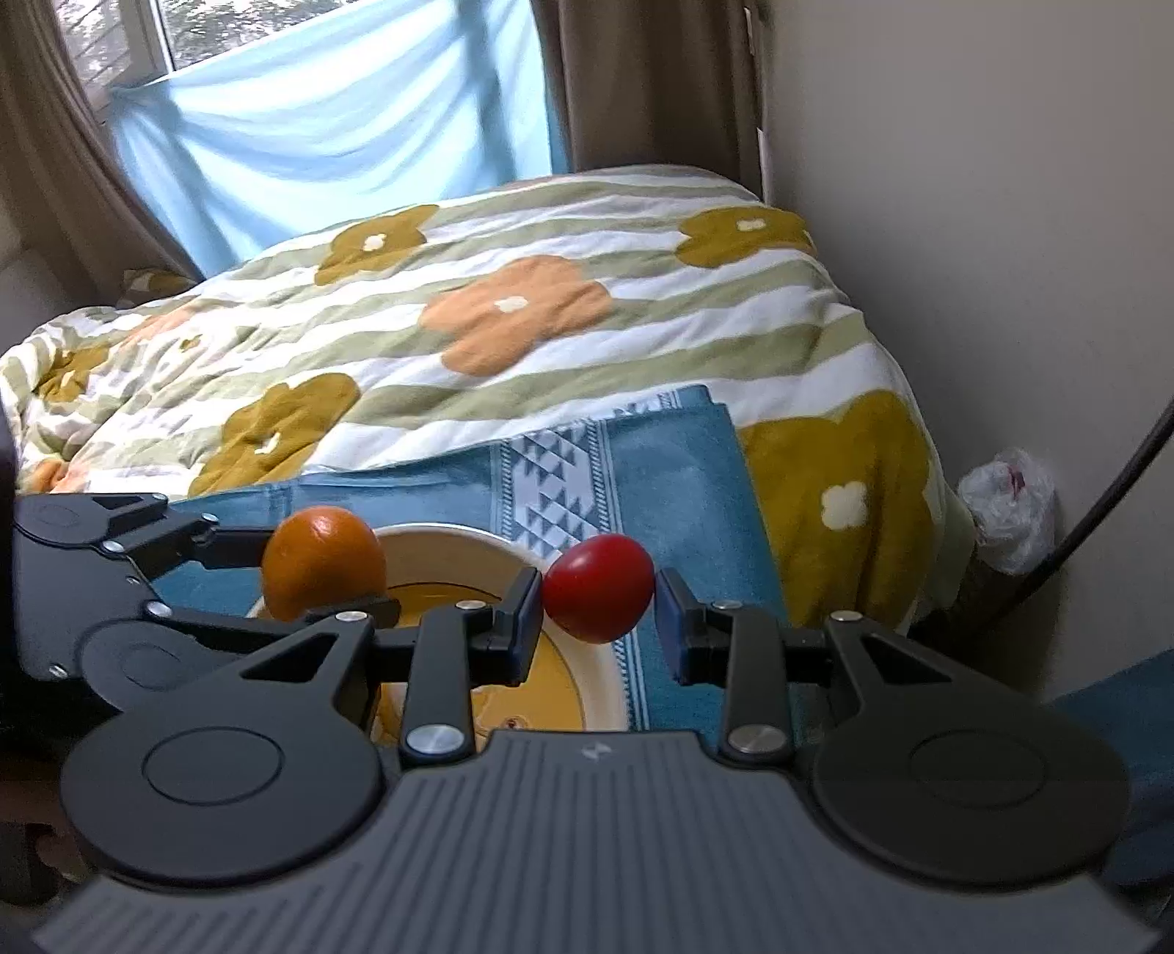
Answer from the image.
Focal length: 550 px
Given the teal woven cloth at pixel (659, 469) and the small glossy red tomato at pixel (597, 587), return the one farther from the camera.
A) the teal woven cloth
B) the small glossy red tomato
A) the teal woven cloth
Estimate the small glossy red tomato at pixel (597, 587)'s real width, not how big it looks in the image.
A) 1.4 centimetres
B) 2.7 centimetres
B) 2.7 centimetres
